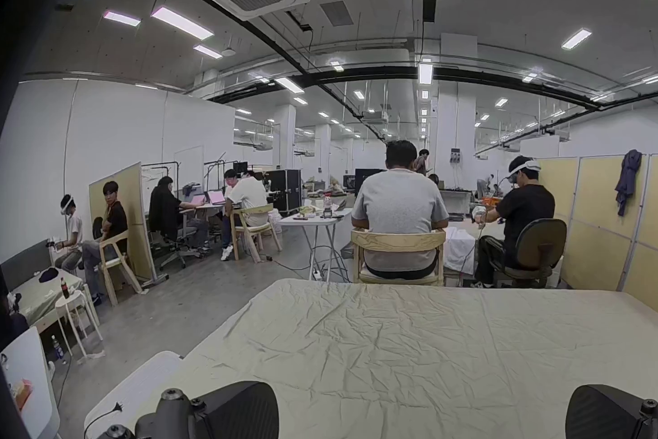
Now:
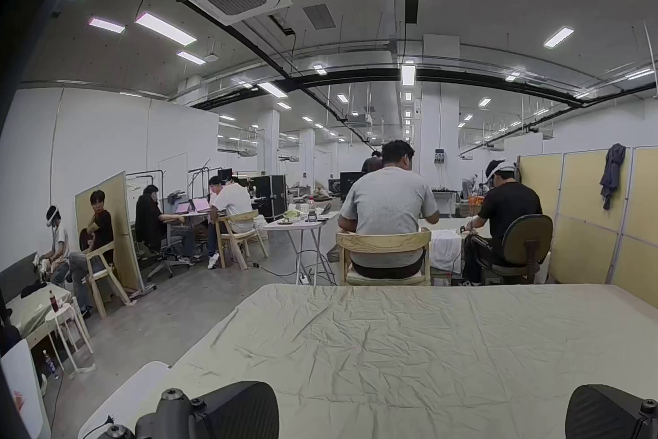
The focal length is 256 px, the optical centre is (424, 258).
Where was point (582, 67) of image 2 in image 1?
[599, 70]
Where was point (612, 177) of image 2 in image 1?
[628, 183]
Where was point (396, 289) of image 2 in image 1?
[409, 288]
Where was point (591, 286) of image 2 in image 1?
[603, 293]
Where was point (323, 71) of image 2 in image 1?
[340, 68]
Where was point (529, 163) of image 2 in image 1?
[544, 166]
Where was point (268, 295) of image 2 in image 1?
[282, 289]
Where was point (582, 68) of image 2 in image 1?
[599, 71]
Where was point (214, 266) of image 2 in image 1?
[227, 258]
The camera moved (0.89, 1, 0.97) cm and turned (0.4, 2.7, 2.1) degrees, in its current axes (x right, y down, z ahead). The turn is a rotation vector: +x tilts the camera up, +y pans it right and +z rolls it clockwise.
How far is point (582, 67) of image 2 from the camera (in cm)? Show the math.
Same point in image 1: (599, 70)
Lens distortion: too large to triangulate
Estimated depth ≈ 531.0 cm
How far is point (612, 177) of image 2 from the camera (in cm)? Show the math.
Same point in image 1: (628, 183)
Lens distortion: too large to triangulate
Estimated depth ≈ 156.4 cm
